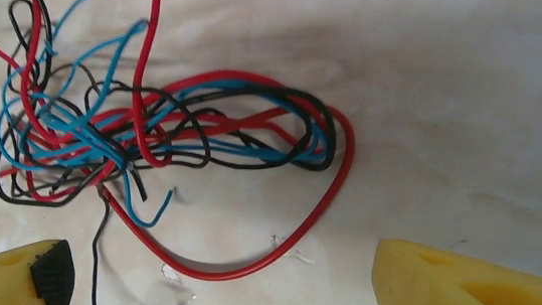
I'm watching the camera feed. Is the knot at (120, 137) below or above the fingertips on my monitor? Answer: Above
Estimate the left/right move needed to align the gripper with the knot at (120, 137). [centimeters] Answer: 4.1 cm left
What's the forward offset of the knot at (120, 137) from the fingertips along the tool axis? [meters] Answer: Approximately 0.072 m
